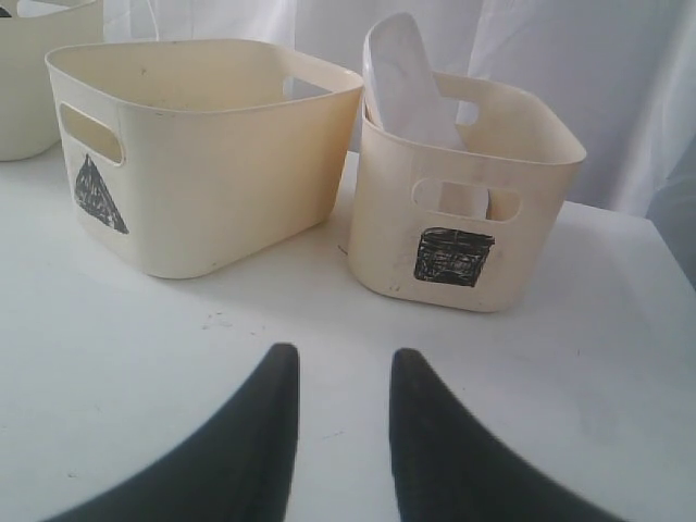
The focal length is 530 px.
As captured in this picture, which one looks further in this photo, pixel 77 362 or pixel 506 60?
pixel 506 60

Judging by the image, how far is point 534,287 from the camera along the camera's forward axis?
50.2 cm

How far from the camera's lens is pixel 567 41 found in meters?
0.677

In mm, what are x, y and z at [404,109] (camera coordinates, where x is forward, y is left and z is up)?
(480, -51, 118)

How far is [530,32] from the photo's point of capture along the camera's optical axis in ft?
2.230

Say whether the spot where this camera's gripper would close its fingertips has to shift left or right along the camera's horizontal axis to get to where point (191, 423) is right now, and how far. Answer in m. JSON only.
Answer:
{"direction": "left", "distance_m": 0.095}

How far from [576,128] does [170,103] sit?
0.524m

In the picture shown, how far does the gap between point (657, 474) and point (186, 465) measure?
359mm

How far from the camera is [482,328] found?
43.9cm

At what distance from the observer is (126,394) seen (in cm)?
33.8

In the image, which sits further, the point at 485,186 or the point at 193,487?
the point at 485,186

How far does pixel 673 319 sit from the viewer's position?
0.487m

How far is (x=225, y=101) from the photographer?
58.3cm

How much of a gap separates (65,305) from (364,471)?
0.253 meters

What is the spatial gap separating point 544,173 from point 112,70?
1.240 feet

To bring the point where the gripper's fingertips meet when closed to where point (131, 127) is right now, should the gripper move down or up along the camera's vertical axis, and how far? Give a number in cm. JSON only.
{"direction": "up", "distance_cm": 10.9}

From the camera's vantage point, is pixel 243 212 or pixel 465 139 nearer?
pixel 243 212

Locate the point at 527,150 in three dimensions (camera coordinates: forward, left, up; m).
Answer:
(0.517, -0.174, 0.087)

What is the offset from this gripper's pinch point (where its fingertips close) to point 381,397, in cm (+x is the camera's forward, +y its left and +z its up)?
(24.0, -2.2, -7.1)

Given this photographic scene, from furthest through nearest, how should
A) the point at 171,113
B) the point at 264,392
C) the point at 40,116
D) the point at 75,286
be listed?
the point at 40,116 → the point at 75,286 → the point at 171,113 → the point at 264,392

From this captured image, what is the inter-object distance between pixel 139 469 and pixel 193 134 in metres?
0.208

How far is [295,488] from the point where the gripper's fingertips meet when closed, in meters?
0.027

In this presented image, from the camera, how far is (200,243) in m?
0.424

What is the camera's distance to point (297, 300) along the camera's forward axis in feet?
1.446

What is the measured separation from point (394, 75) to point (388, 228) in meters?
0.145

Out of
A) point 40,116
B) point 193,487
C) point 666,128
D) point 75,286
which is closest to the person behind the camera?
point 193,487

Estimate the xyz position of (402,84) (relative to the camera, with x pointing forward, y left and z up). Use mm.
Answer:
(486, -51, 142)
